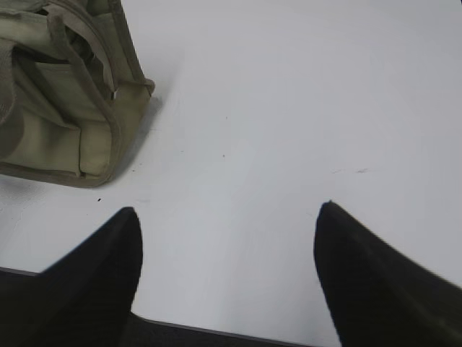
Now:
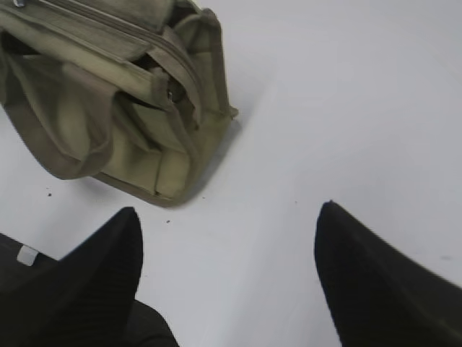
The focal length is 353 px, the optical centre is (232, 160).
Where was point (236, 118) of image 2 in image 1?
[155, 95]
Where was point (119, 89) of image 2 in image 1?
[17, 43]
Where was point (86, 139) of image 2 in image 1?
out of view
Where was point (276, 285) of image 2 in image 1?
[219, 232]
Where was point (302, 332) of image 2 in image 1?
[250, 268]
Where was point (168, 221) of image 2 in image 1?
[99, 199]
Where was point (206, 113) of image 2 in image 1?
[121, 85]
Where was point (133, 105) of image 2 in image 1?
[36, 65]
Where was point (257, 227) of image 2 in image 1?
[191, 186]
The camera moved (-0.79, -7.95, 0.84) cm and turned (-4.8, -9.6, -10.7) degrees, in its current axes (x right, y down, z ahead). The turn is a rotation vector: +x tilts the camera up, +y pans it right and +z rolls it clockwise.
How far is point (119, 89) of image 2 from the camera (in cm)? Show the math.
In image 1: (17, 43)
Lens distortion: small
Corrected for the turn = (17, 43) rotated by (4.8, 9.6, 10.7) degrees = (111, -12)
Parallax in y = -12 - 89 = -101 px
Pixels from centre = -12 - 160 = -172 px
Depth = (focal length * move down - pixels from centre * move ahead) / parallax = (353 * (-7.95) - (-172) * 0.84) / (-101) = (-2806.35 - (-144.48)) / (-101) = -2661.87 / (-101) = 26.4 cm
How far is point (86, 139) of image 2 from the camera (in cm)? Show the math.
In image 1: out of view, so can't triangulate
Estimated depth: about 36.2 cm
